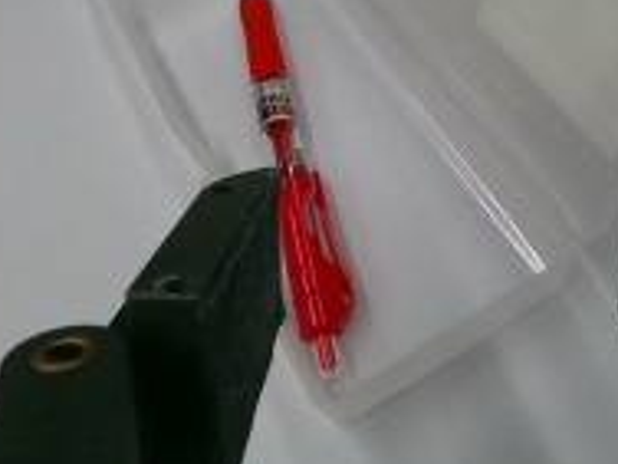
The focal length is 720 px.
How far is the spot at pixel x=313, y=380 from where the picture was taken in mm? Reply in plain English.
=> The range from the camera to the spot at pixel x=313, y=380 is 185 millimeters.
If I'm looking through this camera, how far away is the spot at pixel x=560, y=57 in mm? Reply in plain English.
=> In this image, the depth of the spot at pixel x=560, y=57 is roughly 167 millimeters.
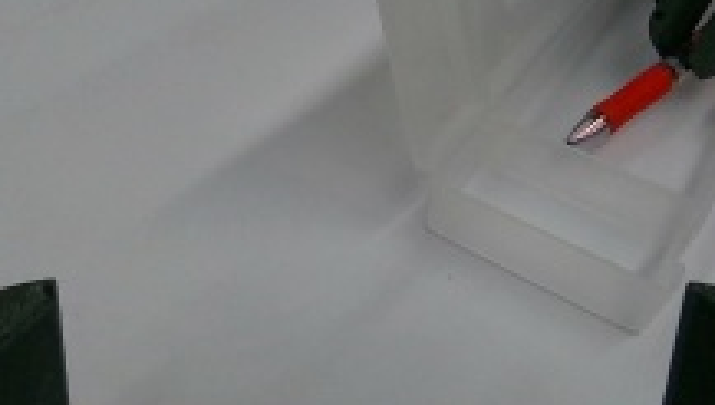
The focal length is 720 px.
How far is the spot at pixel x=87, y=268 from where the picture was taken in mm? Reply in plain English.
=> The range from the camera to the spot at pixel x=87, y=268 is 203 millimeters.
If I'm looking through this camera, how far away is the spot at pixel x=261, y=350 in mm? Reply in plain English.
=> In this image, the depth of the spot at pixel x=261, y=350 is roughly 190 millimeters.
